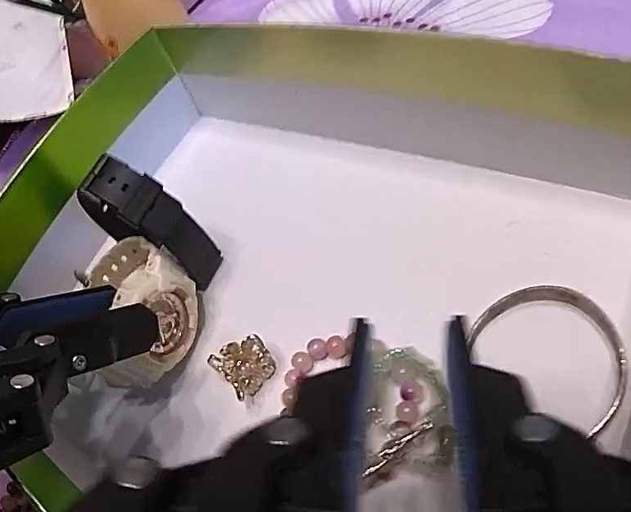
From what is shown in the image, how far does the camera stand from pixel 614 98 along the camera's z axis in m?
0.149

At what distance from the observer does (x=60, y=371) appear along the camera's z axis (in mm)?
138

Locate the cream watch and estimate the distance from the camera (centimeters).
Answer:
(148,279), 20.0 centimeters

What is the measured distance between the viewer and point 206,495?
71mm

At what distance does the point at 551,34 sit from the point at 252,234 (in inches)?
8.39

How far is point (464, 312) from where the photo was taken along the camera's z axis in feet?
0.615

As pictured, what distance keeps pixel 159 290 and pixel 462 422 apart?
0.146 m

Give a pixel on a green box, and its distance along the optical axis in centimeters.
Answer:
[419, 57], 18.3 centimeters

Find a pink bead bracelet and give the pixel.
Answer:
(311, 352)

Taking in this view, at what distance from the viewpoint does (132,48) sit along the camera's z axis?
0.251m

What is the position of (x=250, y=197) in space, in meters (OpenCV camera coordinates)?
(-0.034, -0.029, 0.258)

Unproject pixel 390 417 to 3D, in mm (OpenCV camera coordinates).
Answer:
(25, 58, 174)

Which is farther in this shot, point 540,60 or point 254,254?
point 254,254

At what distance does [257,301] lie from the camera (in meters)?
0.223

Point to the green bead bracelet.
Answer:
(406, 368)

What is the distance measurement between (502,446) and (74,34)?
16.36 inches

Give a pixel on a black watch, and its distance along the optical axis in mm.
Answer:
[148, 208], 200 mm

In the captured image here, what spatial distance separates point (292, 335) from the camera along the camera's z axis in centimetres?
20.7

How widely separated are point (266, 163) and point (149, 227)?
0.087 m

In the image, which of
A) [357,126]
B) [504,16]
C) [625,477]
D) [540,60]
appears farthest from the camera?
[504,16]

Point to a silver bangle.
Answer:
[549,292]

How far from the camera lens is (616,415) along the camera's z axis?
145mm
